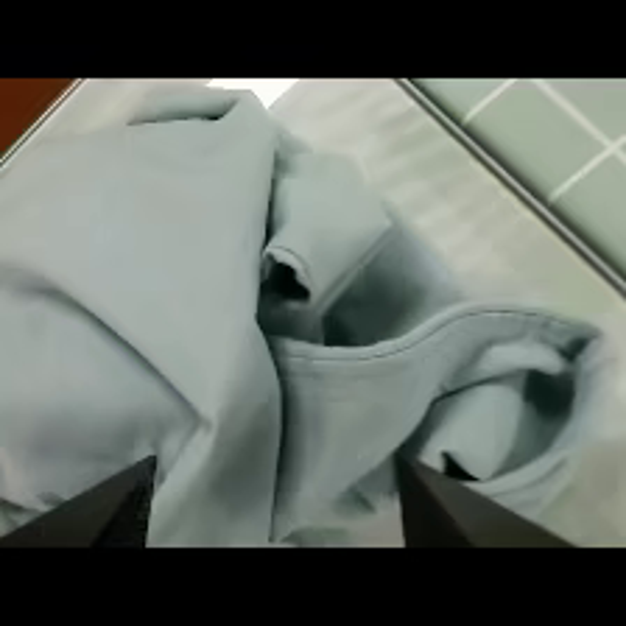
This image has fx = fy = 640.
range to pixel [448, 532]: 6.1in
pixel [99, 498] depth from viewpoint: 6.2in
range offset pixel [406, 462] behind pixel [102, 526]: 1.7in
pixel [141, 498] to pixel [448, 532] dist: 3.2in
